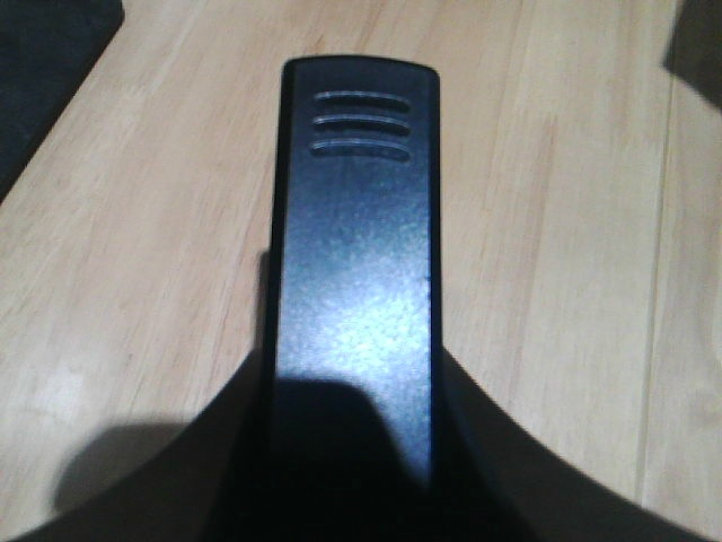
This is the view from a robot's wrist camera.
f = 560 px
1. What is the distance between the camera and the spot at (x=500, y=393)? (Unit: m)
approximately 0.207 m
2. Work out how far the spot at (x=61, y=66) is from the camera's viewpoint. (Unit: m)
approximately 0.235 m
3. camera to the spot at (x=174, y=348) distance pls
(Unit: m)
approximately 0.212 m
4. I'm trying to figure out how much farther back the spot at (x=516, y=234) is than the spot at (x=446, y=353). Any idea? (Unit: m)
approximately 0.127 m
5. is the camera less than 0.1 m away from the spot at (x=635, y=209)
no
